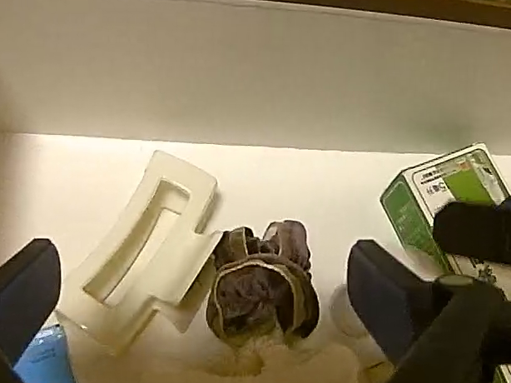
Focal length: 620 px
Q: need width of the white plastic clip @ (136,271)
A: around 4.0 centimeters
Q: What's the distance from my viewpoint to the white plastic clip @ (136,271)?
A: around 24.4 centimeters
